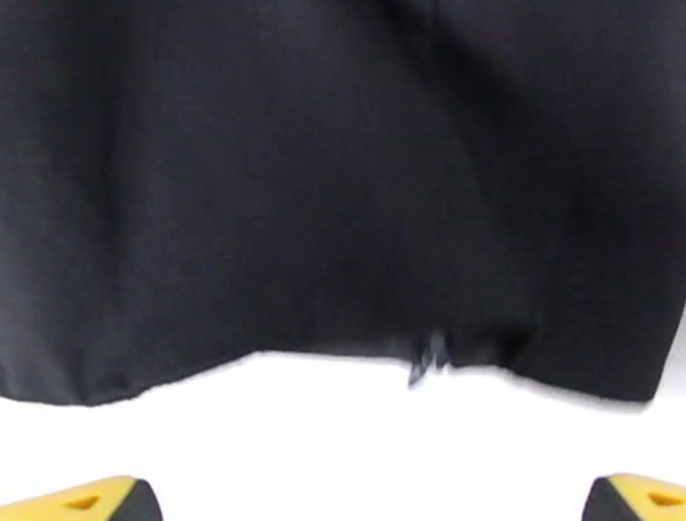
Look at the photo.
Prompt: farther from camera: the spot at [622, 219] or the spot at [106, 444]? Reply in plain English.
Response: Between the spot at [622, 219] and the spot at [106, 444], the object deeper in the scene is the spot at [106, 444].

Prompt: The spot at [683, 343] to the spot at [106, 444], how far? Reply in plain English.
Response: The spot at [683, 343] and the spot at [106, 444] sit about 20.4cm from each other.

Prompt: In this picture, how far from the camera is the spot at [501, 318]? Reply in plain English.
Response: The spot at [501, 318] has a depth from the camera of 16.6cm.

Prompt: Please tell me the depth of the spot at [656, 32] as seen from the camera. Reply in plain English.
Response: The distance between the lens and the spot at [656, 32] is 15.0cm.

